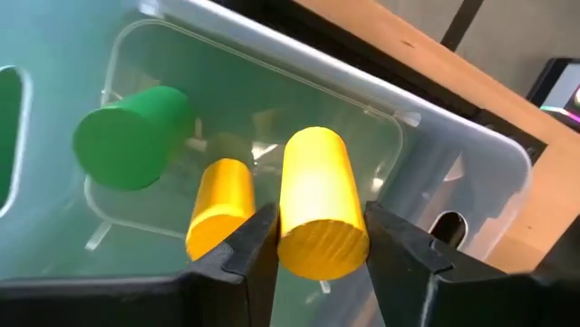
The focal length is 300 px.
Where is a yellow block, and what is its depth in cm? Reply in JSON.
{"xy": [315, 202], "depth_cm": 9.0}
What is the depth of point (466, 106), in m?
0.188
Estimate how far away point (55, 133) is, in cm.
15.6
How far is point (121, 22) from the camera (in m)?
0.145
